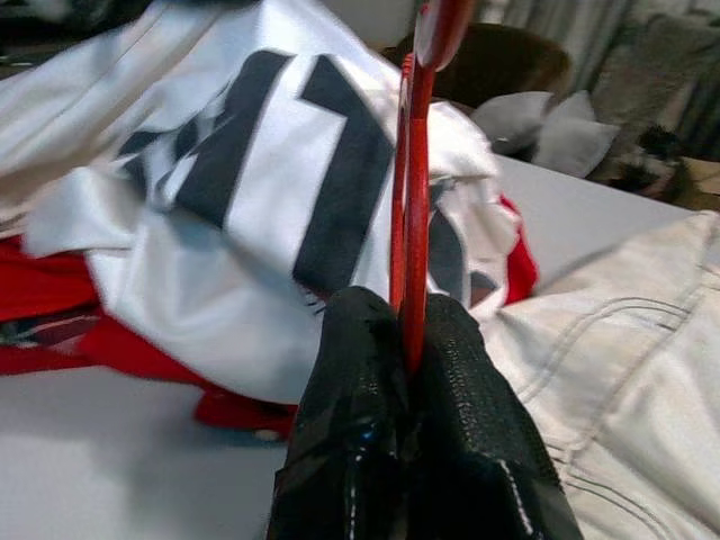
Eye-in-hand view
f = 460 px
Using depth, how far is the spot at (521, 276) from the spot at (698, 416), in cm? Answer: 16.2 cm.
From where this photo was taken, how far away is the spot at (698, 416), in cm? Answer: 21.7 cm.
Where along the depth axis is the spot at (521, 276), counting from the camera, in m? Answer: 0.362 m.
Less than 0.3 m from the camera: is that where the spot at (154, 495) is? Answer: Yes.
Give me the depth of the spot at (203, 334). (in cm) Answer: 21.0 cm.
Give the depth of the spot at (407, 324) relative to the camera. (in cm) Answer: 7.1 cm.
